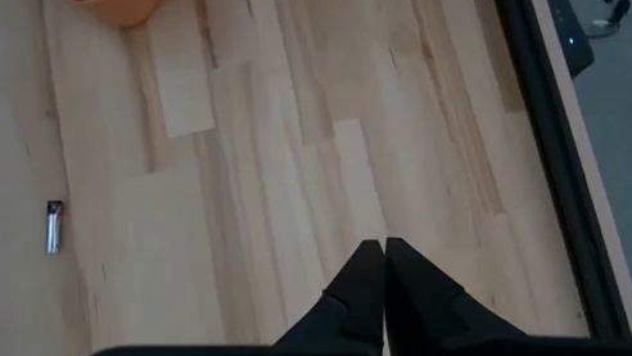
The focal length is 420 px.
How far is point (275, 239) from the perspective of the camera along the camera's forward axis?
33.8 centimetres

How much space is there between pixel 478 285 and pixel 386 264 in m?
0.262

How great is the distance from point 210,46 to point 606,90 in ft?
4.023

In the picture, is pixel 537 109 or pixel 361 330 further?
pixel 537 109

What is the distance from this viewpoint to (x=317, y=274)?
0.331m

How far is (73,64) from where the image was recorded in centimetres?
37.7

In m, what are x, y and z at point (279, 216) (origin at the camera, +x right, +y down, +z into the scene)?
(-0.029, 0.031, 0.341)

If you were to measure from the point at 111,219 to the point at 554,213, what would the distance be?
0.359 m

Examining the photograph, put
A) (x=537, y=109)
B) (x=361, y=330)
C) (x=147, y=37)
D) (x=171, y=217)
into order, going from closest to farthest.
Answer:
1. (x=361, y=330)
2. (x=537, y=109)
3. (x=171, y=217)
4. (x=147, y=37)

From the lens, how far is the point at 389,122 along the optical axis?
0.342 metres

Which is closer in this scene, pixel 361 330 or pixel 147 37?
pixel 361 330

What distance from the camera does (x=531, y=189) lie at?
1.062ft

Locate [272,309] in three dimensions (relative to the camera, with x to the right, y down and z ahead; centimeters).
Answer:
(-3.4, 10.4, 33.1)

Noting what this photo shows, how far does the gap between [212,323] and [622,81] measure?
1.327 m

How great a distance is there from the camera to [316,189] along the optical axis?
0.341m

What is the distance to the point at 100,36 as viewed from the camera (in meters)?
0.378

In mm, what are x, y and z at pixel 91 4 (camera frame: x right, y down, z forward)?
(-168, -130, 321)

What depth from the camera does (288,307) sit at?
330mm

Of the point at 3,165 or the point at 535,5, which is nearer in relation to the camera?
the point at 535,5

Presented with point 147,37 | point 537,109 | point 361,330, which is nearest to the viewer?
point 361,330

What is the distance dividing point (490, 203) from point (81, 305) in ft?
1.120

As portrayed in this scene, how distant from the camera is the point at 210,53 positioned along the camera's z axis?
36.5 cm

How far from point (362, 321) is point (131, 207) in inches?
13.04
